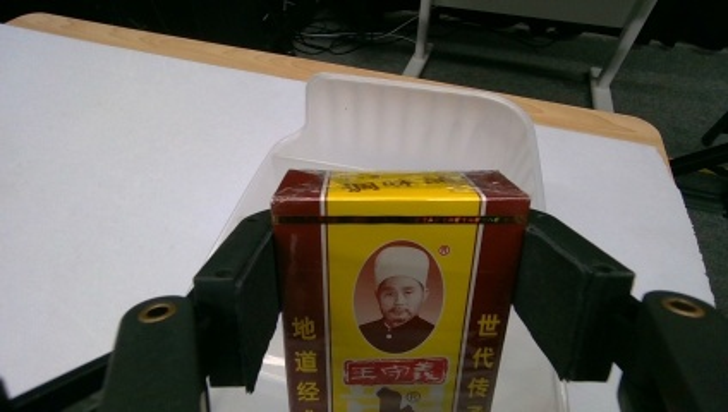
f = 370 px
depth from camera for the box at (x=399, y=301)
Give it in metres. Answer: About 0.089 m.
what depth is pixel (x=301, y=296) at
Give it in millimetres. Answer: About 88 mm.
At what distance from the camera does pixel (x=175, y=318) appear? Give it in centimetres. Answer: About 6.1 cm.
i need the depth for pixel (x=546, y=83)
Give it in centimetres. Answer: About 153.4 cm.
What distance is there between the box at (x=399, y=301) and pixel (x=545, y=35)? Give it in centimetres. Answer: About 207.9 cm.
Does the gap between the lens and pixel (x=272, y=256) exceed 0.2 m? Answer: No.
